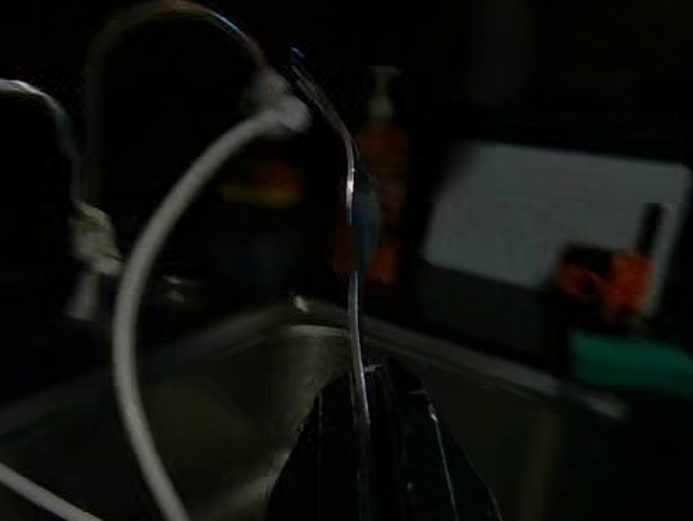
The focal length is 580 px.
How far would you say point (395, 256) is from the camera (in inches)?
30.39

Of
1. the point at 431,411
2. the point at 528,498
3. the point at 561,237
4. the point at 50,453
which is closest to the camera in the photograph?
the point at 431,411

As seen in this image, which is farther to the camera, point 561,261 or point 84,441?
point 561,261

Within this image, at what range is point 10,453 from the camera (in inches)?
15.94

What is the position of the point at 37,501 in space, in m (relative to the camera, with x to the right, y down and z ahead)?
(-0.214, 0.167, 0.384)

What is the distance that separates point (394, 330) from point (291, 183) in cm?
21.5

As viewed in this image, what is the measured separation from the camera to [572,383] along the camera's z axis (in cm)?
58.9

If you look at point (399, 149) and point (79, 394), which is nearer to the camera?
point (79, 394)

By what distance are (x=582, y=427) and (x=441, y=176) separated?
1.398ft

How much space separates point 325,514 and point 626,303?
0.704 meters

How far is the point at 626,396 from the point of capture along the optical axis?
0.566m

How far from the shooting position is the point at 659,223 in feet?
2.414

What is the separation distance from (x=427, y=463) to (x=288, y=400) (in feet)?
2.056

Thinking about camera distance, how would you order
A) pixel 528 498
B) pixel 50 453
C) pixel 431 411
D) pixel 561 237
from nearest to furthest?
pixel 431 411 → pixel 50 453 → pixel 528 498 → pixel 561 237

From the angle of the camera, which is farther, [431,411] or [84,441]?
[84,441]

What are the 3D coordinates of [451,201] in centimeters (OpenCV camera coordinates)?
(15.4, -8.6, 85.9)

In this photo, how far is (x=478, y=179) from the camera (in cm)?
83.6

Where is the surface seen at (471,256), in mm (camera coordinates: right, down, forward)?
(183, -6, 855)

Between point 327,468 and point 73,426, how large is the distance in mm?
444

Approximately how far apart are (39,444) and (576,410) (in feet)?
1.589

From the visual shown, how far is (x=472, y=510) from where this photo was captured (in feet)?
0.235

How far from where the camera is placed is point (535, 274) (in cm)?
81.4

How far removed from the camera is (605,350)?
1.896ft
